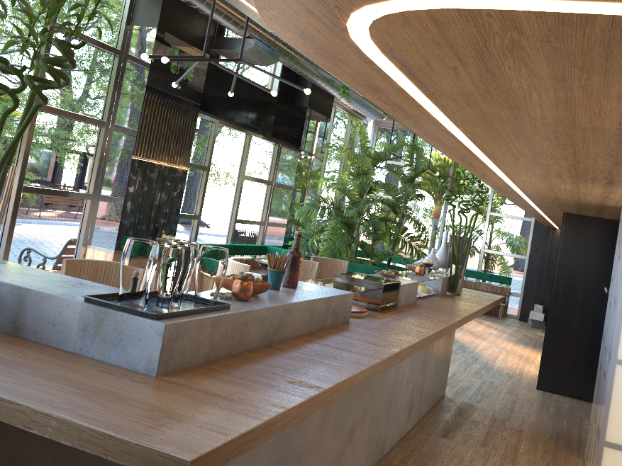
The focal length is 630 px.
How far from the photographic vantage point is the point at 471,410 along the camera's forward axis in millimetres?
5832

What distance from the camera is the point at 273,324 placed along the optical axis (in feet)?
8.19

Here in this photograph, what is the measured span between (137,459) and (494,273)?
1276 cm

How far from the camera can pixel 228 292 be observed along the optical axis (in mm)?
2517

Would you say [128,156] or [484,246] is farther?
[484,246]

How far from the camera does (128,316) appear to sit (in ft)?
6.31

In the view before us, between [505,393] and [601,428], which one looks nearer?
[601,428]

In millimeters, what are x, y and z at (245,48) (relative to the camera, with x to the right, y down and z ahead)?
(-799, -2254, 7643)

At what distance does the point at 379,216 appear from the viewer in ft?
38.1

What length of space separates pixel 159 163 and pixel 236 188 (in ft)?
8.28

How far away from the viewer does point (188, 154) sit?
7.94 metres

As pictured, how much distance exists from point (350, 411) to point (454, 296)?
213 cm

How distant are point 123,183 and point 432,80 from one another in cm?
581

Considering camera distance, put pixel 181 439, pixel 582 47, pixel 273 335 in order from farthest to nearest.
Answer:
pixel 273 335, pixel 181 439, pixel 582 47

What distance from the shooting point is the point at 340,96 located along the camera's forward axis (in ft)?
34.2

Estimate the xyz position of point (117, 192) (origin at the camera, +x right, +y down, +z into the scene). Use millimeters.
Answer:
(-2108, -458, 7126)

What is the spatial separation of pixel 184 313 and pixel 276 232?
8784 mm

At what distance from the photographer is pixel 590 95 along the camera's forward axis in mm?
1629

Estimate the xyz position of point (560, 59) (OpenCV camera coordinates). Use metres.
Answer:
(0.57, -0.40, 1.36)

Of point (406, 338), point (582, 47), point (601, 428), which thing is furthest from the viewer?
point (601, 428)

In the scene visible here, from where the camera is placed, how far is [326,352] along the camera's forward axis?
251cm

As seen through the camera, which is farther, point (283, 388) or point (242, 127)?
point (242, 127)

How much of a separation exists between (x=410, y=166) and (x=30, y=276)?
8.68 m
